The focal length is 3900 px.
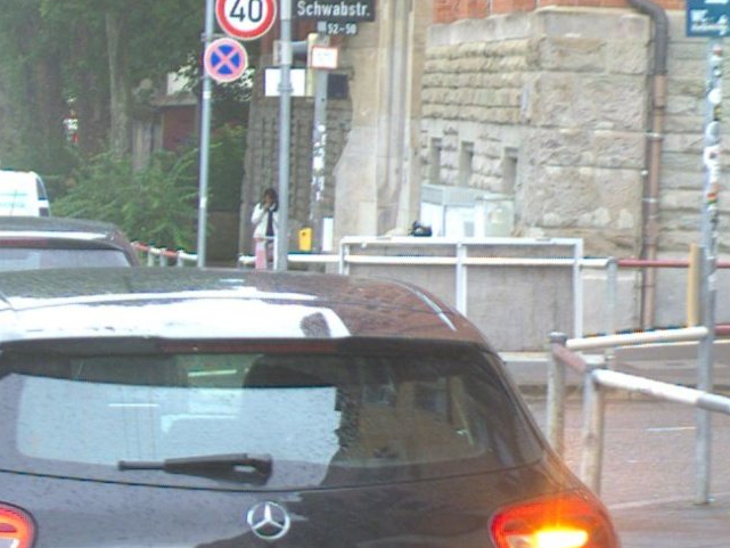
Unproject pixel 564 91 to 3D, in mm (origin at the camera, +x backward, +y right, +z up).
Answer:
(-38173, 1949, 1766)

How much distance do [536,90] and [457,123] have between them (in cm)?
737

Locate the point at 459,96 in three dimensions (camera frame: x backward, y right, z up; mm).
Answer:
(-48062, 1162, 2170)

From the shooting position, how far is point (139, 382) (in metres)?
7.68

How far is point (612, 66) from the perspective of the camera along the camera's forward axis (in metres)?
37.7

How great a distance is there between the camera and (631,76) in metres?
37.8

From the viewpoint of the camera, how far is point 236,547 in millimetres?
7506

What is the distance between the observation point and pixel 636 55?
37.7 meters

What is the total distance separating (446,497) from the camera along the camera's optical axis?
7.61 m

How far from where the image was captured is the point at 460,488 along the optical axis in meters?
7.67

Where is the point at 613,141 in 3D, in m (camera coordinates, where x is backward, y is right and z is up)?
(-37.72, 2.40, 1.26)

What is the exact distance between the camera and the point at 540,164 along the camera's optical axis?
40778 millimetres

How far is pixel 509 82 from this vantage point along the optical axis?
142 feet
